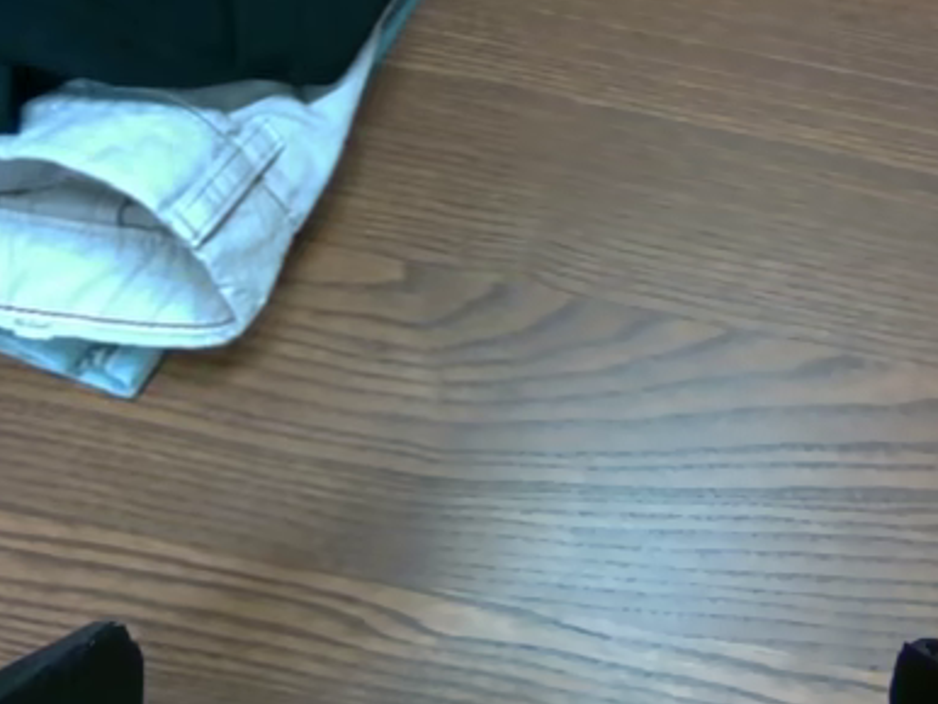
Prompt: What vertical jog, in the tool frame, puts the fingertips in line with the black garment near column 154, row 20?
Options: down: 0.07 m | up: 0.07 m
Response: up: 0.07 m

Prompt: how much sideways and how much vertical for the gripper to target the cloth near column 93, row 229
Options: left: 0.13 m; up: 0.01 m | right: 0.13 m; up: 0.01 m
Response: left: 0.13 m; up: 0.01 m

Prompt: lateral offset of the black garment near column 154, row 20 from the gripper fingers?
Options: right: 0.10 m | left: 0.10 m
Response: left: 0.10 m

